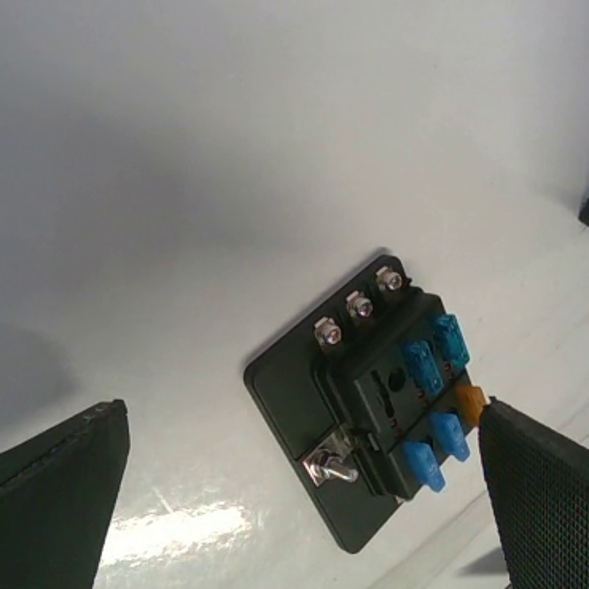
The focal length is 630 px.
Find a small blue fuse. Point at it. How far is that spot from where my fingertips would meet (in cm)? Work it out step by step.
Where the fingertips would meet: at (274, 409), depth ≈ 15.0 cm
Small blue fuse: at (449, 338), depth ≈ 20.1 cm
Ahead = object depth − fingertip depth = 20.1 − 15.0 = 5.1 cm
Right of the fingertips ≈ 5.4 cm
Down from the fingertips ≈ -1.7 cm
Distance = √(ahead² + right² + down²) = √(5.1² + 5.4² + (-1.7)²) = 7.6 cm
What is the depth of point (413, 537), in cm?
25.1
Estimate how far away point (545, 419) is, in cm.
29.0
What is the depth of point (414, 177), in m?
0.220
